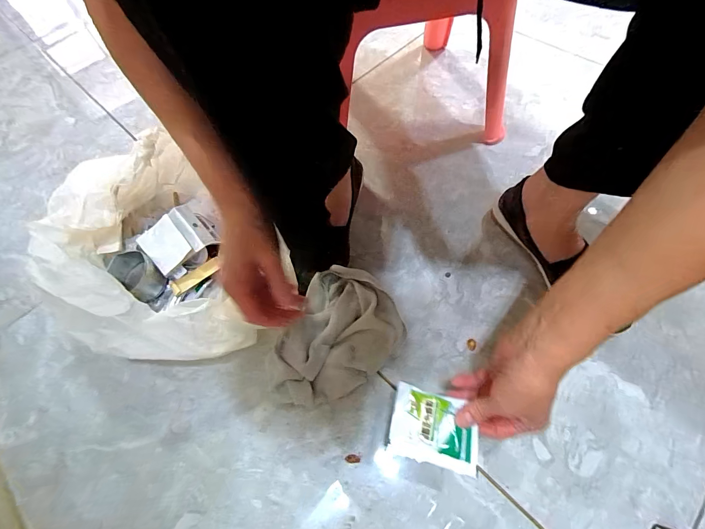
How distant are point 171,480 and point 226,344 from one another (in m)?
0.174

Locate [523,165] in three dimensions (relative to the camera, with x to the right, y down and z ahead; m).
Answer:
(0.308, -0.179, 0.596)

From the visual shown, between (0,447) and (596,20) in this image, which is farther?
(596,20)

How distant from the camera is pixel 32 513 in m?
0.385

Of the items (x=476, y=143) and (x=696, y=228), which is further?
(x=476, y=143)

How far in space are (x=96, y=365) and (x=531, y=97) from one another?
0.901 metres

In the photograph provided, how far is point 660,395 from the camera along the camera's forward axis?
0.413 m

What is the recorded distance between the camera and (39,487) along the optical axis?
15.67 inches

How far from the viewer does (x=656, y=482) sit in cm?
37.2

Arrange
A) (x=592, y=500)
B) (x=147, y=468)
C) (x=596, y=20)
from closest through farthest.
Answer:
1. (x=592, y=500)
2. (x=147, y=468)
3. (x=596, y=20)

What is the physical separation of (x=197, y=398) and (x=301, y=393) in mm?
152

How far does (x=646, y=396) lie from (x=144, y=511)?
2.043 feet

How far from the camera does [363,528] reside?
14.38 inches

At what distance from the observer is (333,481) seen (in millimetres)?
389

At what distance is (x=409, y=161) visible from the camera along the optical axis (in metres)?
0.615

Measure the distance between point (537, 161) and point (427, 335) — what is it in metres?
0.391

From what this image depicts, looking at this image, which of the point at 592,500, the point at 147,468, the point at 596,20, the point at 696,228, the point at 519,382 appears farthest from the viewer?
the point at 596,20

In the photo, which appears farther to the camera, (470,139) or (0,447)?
(470,139)

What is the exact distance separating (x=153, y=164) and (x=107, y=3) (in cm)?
25.5

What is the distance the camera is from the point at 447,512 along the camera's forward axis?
36.8 cm

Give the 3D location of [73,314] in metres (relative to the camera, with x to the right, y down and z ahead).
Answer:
(-0.338, 0.060, 0.400)

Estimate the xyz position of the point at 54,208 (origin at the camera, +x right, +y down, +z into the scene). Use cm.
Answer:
(-44.1, -8.3, 48.9)

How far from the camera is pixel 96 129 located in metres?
0.706
